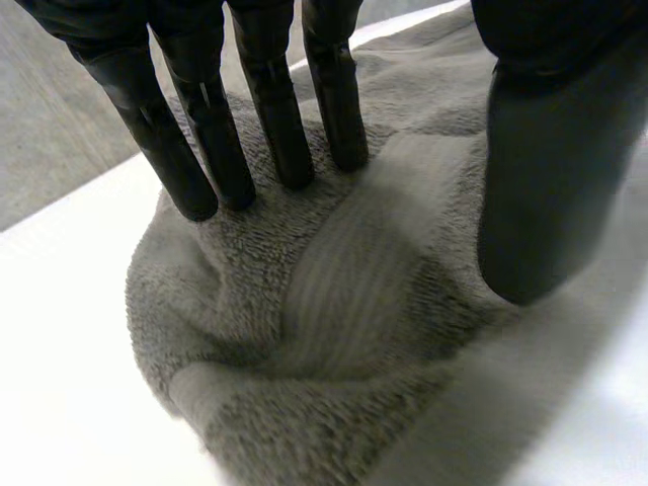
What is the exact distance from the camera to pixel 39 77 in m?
0.57

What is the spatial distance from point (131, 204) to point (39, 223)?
0.17m

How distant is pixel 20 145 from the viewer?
573 millimetres

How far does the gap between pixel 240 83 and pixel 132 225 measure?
0.46m

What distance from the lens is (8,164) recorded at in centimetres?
56.8

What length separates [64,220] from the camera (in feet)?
1.69

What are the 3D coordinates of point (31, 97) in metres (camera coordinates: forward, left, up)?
(0.571, 0.425, 0.216)

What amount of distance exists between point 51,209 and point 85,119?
150 mm

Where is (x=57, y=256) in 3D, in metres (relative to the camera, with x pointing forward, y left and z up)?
(0.420, 0.286, -0.011)

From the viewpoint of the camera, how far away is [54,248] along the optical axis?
444mm

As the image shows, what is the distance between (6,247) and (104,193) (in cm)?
13.5

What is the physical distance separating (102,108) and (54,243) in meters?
0.28

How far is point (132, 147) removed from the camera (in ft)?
2.19

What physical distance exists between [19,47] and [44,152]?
14.3cm

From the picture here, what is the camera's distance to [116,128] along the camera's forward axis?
25.45 inches

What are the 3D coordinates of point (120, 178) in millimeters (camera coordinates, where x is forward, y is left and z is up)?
(583, 301, 100)

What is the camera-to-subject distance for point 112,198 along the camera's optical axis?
0.51 metres

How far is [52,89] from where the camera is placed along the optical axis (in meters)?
0.58
